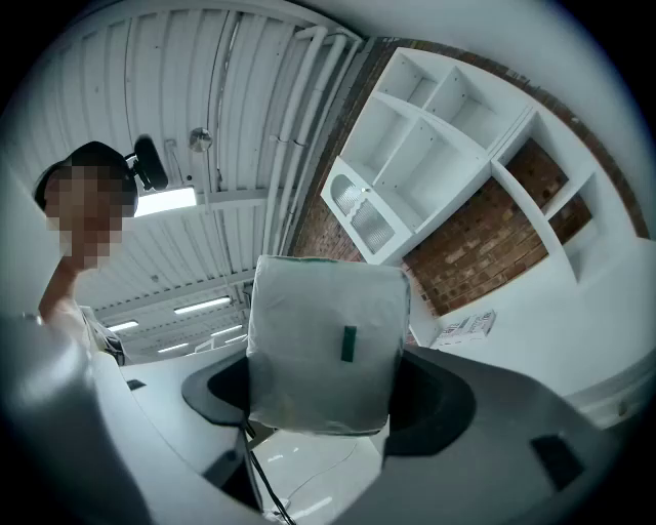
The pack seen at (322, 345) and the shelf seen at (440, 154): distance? 97.3 cm
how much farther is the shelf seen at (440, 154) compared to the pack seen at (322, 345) 50.0 cm
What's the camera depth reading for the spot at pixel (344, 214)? 90.8 cm
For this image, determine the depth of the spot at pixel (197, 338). 382.5 cm
